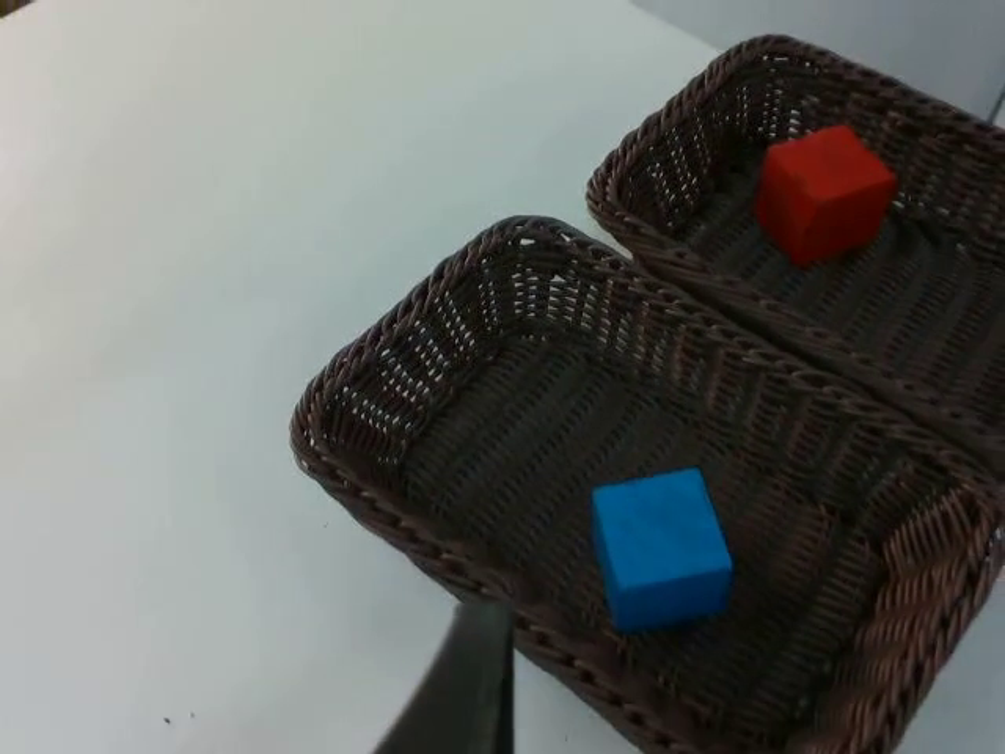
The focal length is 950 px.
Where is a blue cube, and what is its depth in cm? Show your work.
Pixel: (665, 558)
Edges: (646, 478), (678, 620)
Apparent size = sqrt((678 - 646)**2 + (620 - 478)**2) = 146 px
True size ~ 6.7 cm
Depth = focal length * true size / apparent size = 950 * 6.7 / 146 = 43.6 cm
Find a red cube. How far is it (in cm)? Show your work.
Pixel: (825, 197)
Edges: (757, 216), (891, 172)
Apparent size = sqrt((891 - 757)**2 + (216 - 172)**2) = 141 px
True size ~ 7.5 cm
Depth = focal length * true size / apparent size = 950 * 7.5 / 141 = 50.5 cm
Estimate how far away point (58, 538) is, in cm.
49.1
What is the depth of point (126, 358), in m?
0.553
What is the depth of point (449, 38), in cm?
70.3
